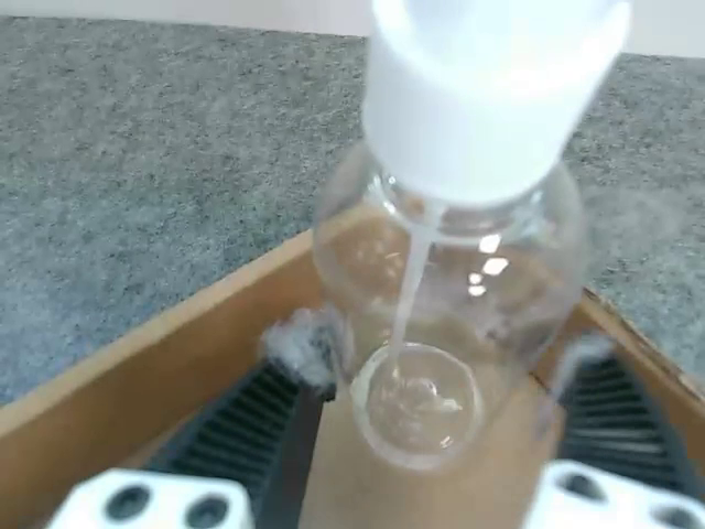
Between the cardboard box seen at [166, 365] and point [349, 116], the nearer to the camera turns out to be the cardboard box seen at [166, 365].
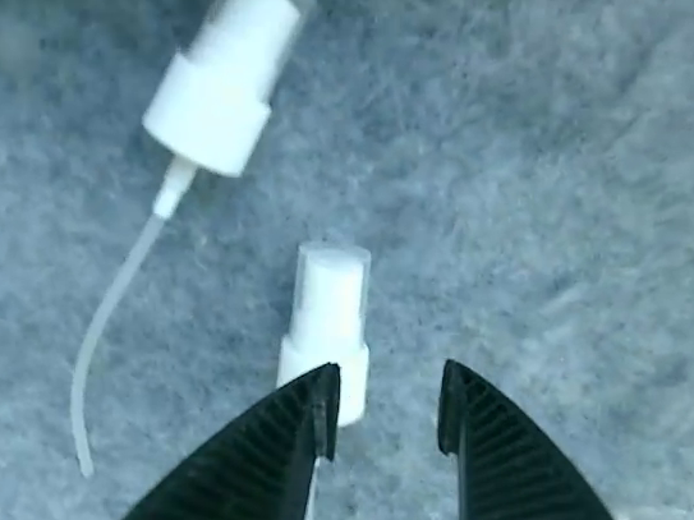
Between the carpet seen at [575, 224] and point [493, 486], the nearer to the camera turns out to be point [493, 486].
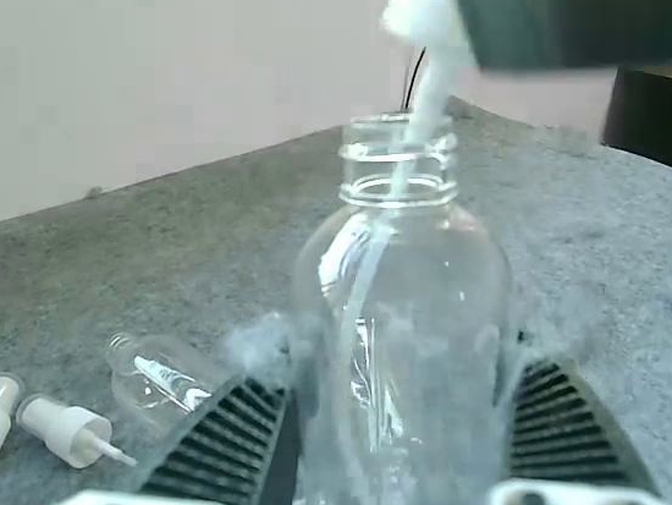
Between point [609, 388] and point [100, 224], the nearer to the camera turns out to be point [609, 388].
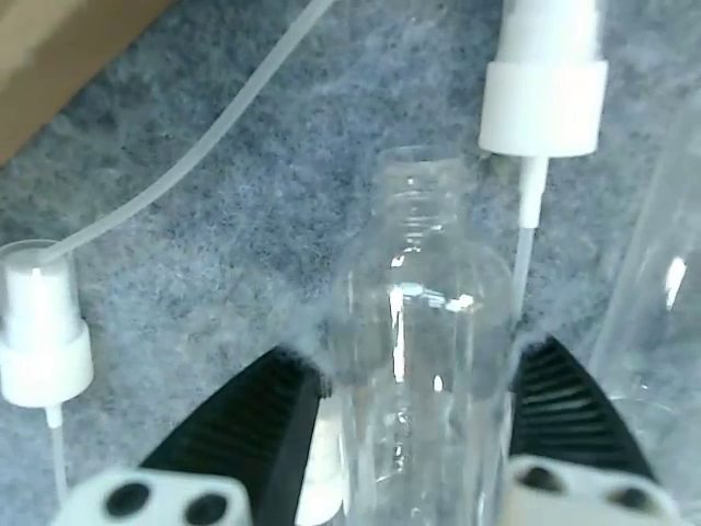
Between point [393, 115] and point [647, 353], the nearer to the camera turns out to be point [393, 115].
